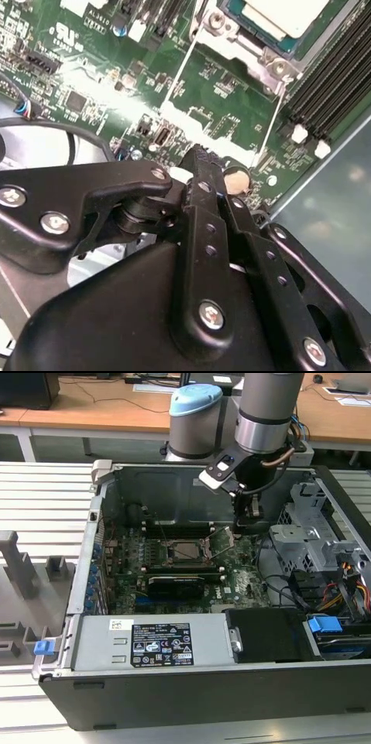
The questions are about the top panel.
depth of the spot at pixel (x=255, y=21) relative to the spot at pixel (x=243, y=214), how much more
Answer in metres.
0.043 m

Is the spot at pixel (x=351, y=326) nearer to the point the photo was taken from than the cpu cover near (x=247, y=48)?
yes

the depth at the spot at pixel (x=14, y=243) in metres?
0.063 m

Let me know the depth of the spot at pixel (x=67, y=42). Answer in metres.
0.177 m

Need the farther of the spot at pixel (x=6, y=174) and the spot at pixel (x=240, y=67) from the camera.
the spot at pixel (x=240, y=67)

